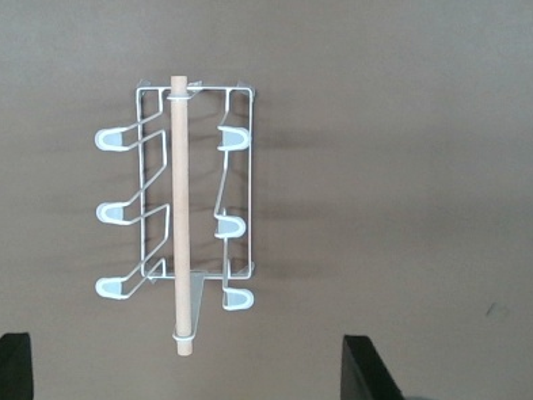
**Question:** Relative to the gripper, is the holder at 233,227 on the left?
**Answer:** No

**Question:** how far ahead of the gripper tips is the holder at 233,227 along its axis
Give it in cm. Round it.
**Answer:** 30

